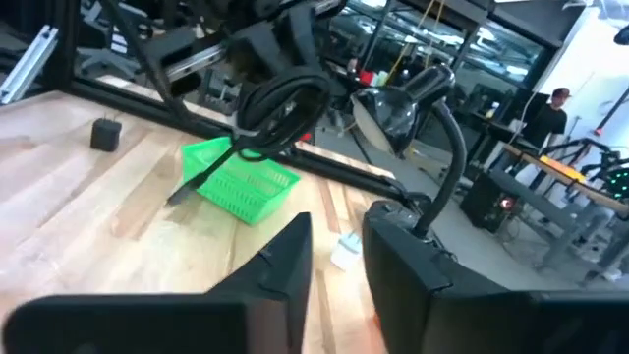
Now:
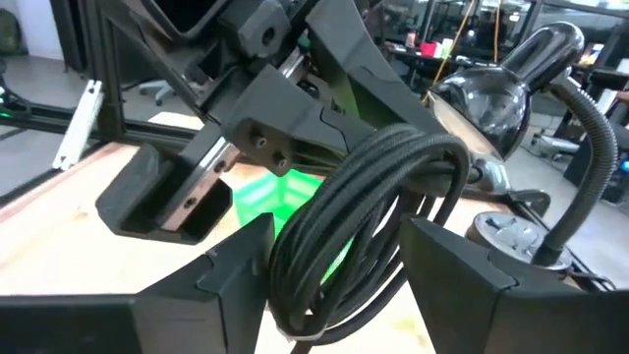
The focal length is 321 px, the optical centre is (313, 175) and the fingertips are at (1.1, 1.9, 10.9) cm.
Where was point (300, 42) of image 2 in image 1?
[277, 19]
